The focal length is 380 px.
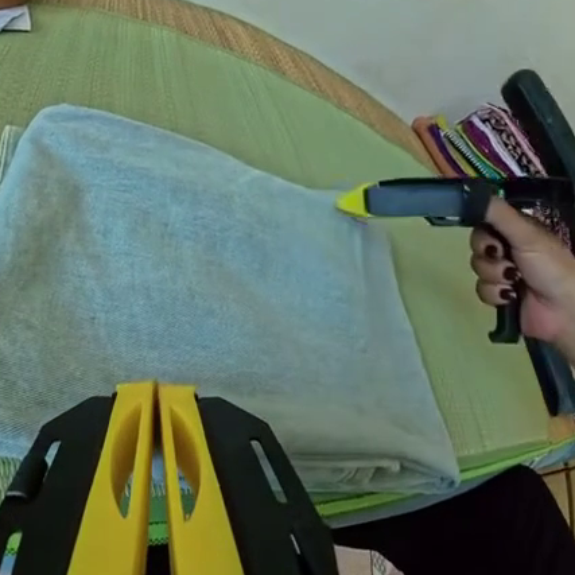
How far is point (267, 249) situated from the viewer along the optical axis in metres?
0.41

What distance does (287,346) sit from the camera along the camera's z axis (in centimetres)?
35.9

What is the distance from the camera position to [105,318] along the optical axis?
0.25 m

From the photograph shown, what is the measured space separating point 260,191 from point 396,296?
9.40 inches

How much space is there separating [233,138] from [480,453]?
63.2 cm

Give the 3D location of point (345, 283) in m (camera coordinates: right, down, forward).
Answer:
(0.071, -0.007, 0.482)

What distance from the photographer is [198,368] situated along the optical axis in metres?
0.28

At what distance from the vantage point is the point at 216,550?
6.1cm

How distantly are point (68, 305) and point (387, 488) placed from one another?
331 mm

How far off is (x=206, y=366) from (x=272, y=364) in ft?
0.23

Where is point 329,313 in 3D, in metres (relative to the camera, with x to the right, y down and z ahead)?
(0.046, 0.027, 0.433)

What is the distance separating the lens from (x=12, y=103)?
38.4 cm

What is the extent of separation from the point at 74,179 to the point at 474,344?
2.395 feet

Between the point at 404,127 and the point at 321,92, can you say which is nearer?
the point at 321,92

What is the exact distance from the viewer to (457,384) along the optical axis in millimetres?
606

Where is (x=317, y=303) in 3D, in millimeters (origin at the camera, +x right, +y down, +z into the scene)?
(32, 17, 427)

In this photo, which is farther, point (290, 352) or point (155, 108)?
point (155, 108)

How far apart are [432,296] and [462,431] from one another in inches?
9.41

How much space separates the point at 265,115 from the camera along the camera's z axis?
712 millimetres

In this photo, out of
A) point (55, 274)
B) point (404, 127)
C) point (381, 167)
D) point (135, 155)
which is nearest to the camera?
point (55, 274)

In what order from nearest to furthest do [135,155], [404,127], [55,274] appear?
[55,274], [135,155], [404,127]

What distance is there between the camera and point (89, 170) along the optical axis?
31.6 cm

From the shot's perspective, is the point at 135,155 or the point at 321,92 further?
the point at 321,92
